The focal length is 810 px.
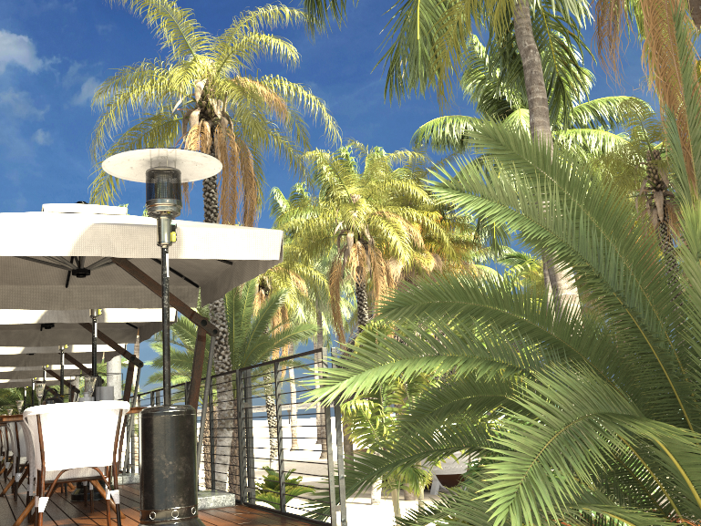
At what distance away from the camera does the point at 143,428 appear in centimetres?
447

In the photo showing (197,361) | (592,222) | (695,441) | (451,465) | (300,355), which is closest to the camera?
(695,441)

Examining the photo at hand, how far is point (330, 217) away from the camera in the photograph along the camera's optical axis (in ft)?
74.2

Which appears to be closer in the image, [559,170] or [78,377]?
[559,170]

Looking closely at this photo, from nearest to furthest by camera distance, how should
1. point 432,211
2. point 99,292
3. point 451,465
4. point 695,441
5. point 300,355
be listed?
point 695,441 < point 300,355 < point 99,292 < point 451,465 < point 432,211

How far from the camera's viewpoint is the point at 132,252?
16.9ft

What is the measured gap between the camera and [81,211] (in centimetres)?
594

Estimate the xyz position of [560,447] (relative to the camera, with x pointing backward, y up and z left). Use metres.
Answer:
(-3.31, -0.75, -0.86)

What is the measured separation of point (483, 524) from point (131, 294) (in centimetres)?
451

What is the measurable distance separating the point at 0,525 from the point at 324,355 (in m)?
2.94

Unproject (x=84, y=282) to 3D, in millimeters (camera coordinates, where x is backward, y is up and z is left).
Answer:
(-7232, -168, 2359)

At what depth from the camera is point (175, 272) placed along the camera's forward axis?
24.1 feet

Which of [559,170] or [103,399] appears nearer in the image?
[559,170]

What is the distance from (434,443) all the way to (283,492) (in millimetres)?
1021

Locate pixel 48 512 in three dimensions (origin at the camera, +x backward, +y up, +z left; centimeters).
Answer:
(-649, -197, 238)

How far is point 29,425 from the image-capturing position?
196 inches

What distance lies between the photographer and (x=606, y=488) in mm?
5012

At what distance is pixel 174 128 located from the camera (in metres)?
21.4

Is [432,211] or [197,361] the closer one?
[197,361]

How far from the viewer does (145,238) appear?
519 centimetres

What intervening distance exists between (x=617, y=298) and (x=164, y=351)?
264 centimetres

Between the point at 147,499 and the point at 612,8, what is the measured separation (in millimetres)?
6681

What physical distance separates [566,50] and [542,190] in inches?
416
